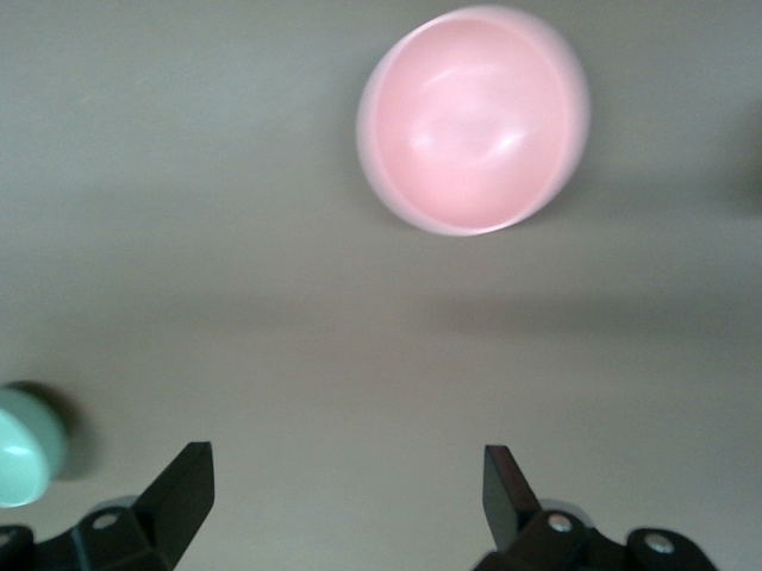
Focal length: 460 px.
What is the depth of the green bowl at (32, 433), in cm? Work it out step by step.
Real size ≈ 10.5 cm
Edge pixels: (33, 397), (33, 501)
Apparent size = 501 - 397 = 104 px
Depth = focal length * real size / apparent size = 460 * 10.5 / 104 = 46.4 cm
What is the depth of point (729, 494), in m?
0.41
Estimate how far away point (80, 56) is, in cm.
37.5
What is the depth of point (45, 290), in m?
0.46
